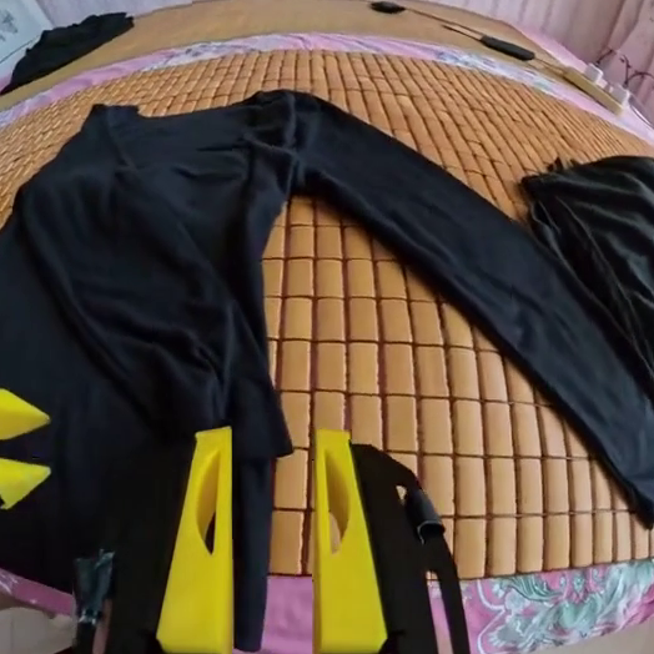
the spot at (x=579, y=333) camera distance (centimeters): 24.8
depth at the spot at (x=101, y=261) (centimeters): 25.3
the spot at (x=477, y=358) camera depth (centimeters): 23.1
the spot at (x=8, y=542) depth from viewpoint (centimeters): 14.0
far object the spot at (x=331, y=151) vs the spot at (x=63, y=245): spot at (x=331, y=151)
